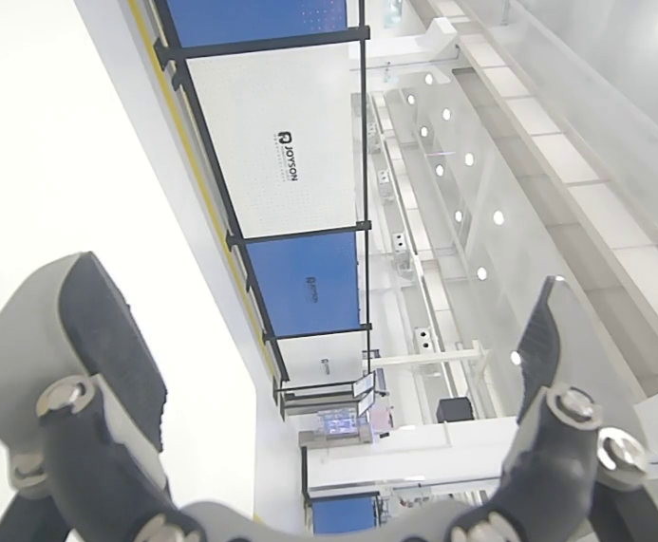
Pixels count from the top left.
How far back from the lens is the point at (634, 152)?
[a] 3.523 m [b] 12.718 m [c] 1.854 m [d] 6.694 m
[a] 3.523 m
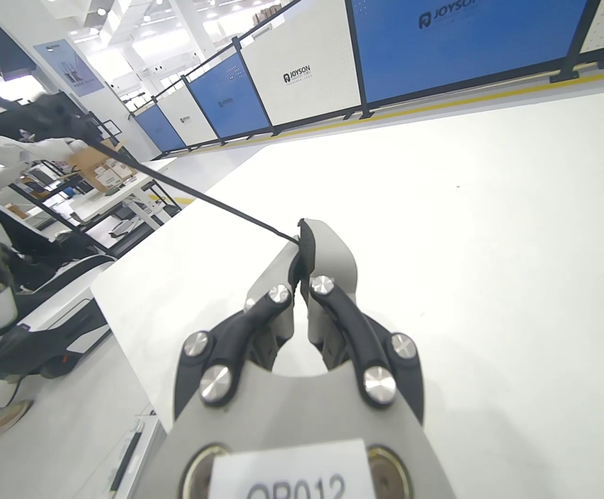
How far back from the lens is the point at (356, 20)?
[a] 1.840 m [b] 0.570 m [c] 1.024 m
[a] 1.840 m
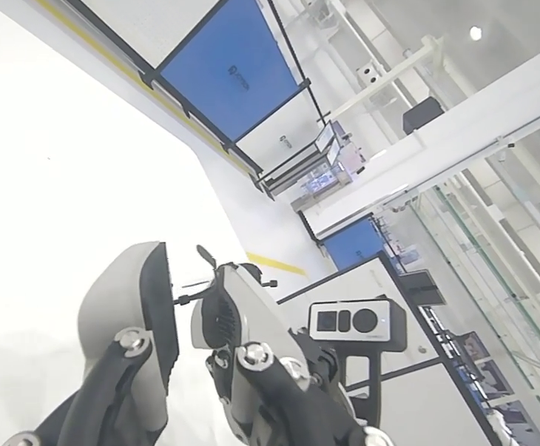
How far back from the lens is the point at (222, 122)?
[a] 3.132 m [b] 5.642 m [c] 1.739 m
[a] 3.132 m
